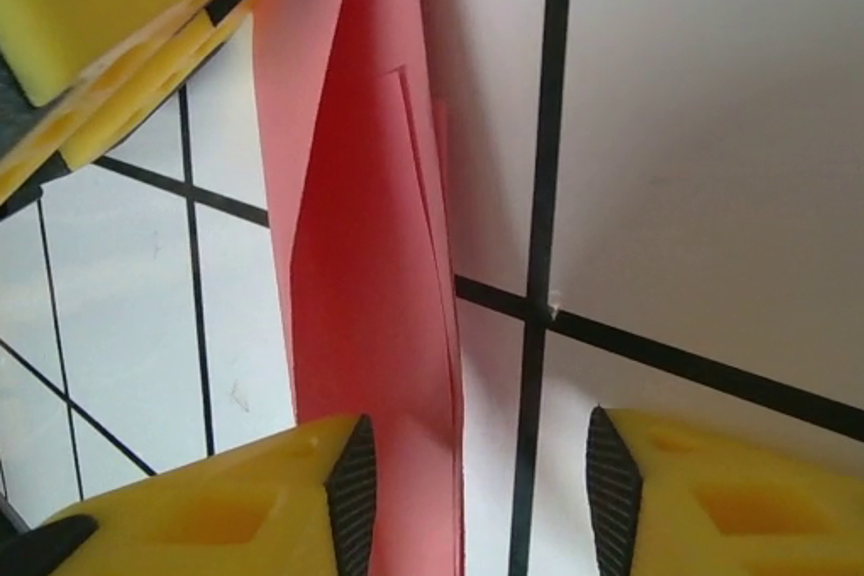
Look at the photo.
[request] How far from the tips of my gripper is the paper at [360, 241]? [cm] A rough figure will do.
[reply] 4 cm.
